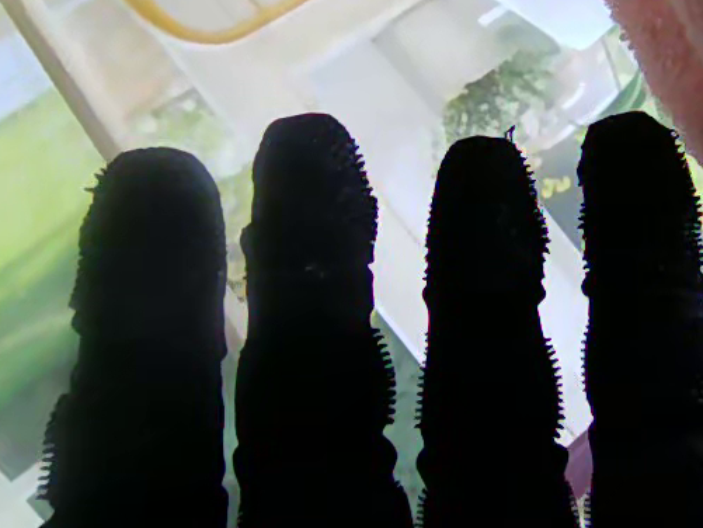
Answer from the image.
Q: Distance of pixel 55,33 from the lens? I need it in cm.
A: 36 centimeters
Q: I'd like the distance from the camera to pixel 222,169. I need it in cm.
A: 51 centimeters
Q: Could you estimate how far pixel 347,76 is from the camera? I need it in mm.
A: 514 millimeters
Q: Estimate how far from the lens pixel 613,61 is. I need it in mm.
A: 524 millimeters
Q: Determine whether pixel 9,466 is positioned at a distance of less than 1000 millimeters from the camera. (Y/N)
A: Y
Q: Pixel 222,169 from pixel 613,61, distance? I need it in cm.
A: 28 centimeters
